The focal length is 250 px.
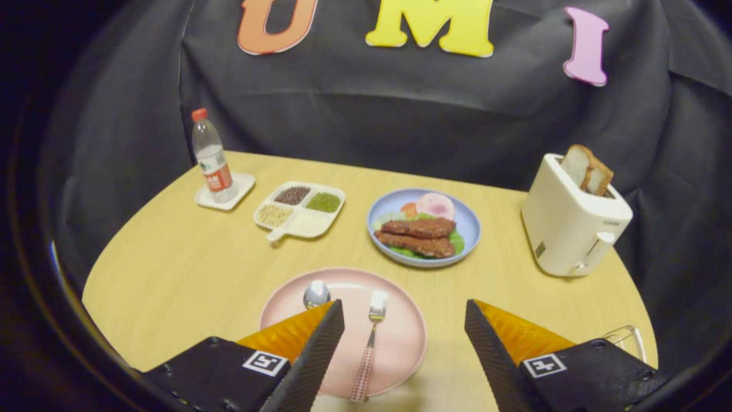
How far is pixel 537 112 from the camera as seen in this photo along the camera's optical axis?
524 mm

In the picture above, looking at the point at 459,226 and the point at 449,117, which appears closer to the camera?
the point at 459,226

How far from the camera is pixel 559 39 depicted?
1.188 ft

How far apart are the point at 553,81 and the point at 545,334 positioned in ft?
2.394

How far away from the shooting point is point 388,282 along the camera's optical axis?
0.319 metres

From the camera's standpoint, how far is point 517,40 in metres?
0.416

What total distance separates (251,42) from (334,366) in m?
0.914

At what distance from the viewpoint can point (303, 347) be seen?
0.091 metres

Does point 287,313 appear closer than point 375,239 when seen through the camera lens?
Yes

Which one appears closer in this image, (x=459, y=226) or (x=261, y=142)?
(x=459, y=226)

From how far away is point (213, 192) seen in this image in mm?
456

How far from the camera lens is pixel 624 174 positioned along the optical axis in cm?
48.8

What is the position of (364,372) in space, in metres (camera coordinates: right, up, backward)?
(-0.015, -0.220, -0.226)

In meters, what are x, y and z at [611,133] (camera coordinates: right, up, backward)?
(0.754, 0.260, -0.454)

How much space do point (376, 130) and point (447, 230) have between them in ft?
1.355

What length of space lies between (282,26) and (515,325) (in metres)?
0.861

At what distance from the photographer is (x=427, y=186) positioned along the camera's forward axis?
0.587 meters
